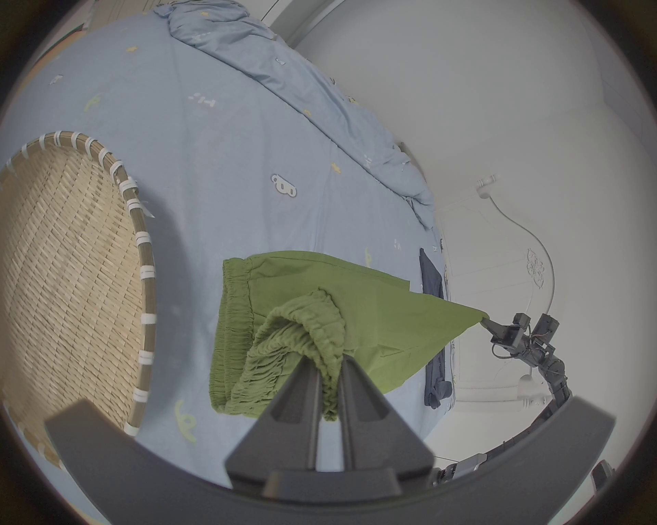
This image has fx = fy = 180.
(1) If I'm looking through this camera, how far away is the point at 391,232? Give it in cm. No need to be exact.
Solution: I'd say 54 cm.
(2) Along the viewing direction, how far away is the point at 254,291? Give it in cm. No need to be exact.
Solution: About 19 cm from the camera.
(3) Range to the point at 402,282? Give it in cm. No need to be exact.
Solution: Roughly 50 cm from the viewpoint.
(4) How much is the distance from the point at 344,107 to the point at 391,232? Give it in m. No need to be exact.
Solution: I'd say 0.42 m.
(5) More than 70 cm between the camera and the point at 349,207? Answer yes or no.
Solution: No.
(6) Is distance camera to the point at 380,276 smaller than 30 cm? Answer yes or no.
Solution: No.
